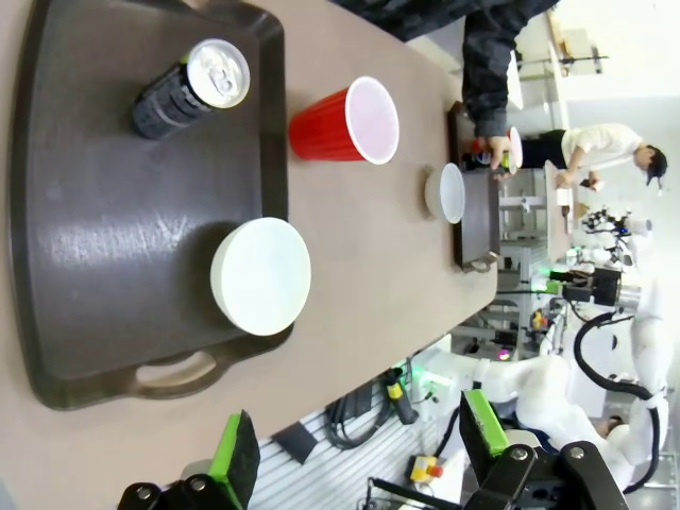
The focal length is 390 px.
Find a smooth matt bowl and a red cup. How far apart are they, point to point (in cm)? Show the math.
Smooth matt bowl: at (260, 271), depth ≈ 37.0 cm
Red cup: at (367, 112), depth ≈ 44.2 cm
Difference across the image ≈ 22.0 cm
Depth difference = 44.2 − 37.0 = 7.2 cm
Distance = √(difference across the image² + depth difference²) = √(22.0² + 7.2²) = 23.1 cm
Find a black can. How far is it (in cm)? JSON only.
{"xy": [208, 82], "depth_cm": 23.6}
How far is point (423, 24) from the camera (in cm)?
59.3
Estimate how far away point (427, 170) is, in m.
0.723
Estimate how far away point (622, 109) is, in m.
2.821
